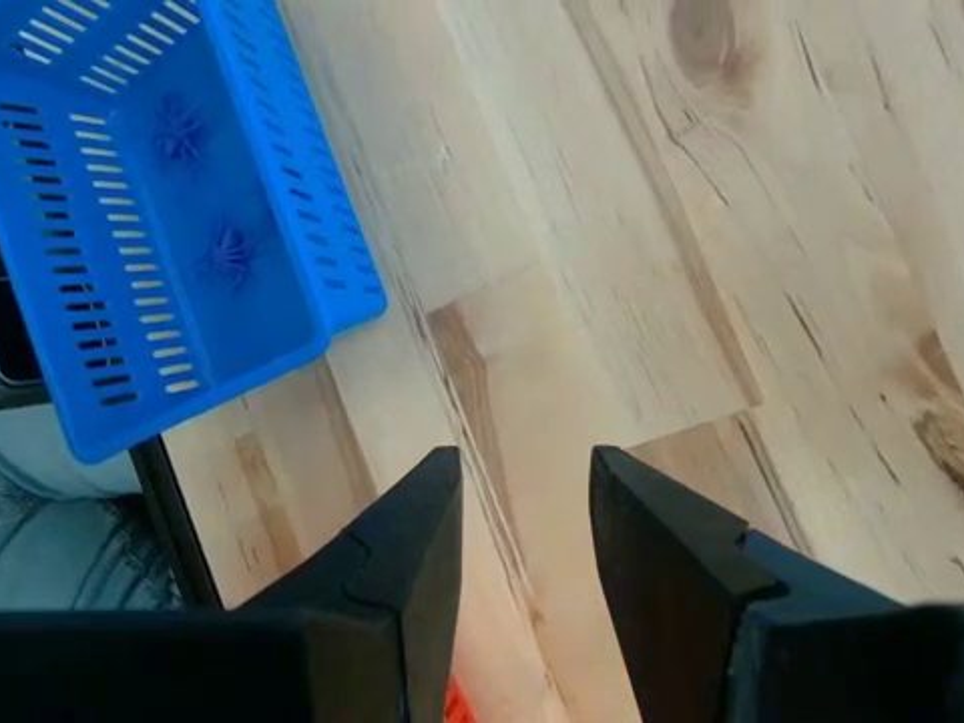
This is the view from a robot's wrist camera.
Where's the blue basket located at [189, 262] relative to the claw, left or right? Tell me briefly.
The answer is left.

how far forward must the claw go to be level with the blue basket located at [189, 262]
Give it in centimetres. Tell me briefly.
Around 16 centimetres forward.

